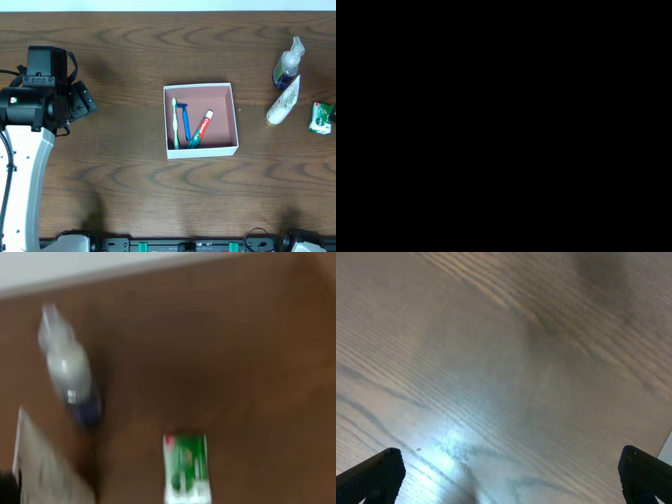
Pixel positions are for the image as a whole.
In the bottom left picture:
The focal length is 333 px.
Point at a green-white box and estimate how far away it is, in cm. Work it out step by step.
Pixel: (188, 473)
Edges: (165, 476), (208, 474)
Size in the image = √((208 - 165)² + (476 - 474)²) = 43 px
True size ≈ 5.3 cm
Depth = focal length × true size / size in the image = 333 × 5.3 / 43 = 41.0 cm
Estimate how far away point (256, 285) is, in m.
0.62
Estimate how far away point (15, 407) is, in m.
0.47
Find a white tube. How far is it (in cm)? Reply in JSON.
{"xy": [51, 477], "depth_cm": 27.4}
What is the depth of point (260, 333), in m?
0.56
